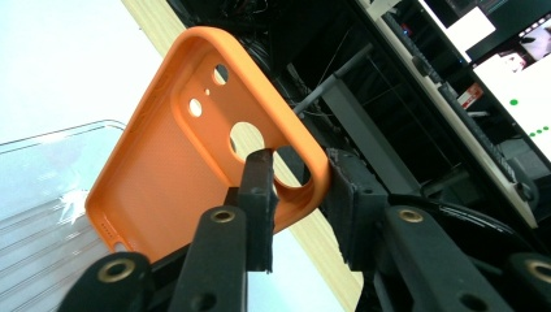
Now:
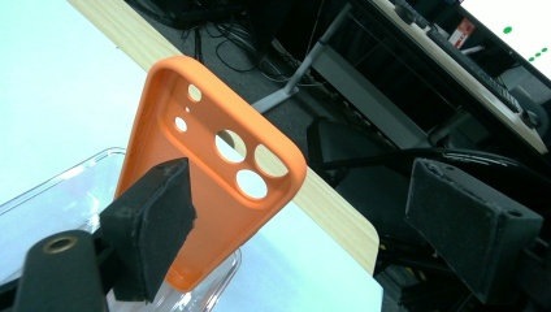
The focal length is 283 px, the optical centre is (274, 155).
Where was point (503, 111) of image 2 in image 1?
[499, 177]
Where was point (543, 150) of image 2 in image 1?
[534, 224]
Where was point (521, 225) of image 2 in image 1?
on the gripper
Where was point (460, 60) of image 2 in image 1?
[466, 120]
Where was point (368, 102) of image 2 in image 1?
[369, 142]
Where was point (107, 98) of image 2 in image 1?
[116, 74]
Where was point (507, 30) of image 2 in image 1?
[513, 102]
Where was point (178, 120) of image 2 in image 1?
[194, 102]
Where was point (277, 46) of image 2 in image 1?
[291, 70]
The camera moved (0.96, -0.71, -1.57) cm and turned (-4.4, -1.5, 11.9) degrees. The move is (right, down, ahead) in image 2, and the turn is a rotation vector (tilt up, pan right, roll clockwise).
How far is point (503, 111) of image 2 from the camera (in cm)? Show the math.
Same point in image 1: (499, 177)
Lens distortion: small
Corrected for the turn = (499, 177) rotated by (4.4, 1.5, -11.9) degrees = (510, 107)
Shift in x = 510 − 503 = 7 px, too small to triangulate
Depth by eye ≈ 92.3 cm
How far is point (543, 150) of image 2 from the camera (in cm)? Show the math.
Same point in image 1: (534, 224)
Lens distortion: small
Corrected for the turn = (534, 224) rotated by (4.4, 1.5, -11.9) degrees = (552, 147)
Shift in x = 552 − 543 = 9 px, too small to triangulate
Depth by eye ≈ 85.4 cm
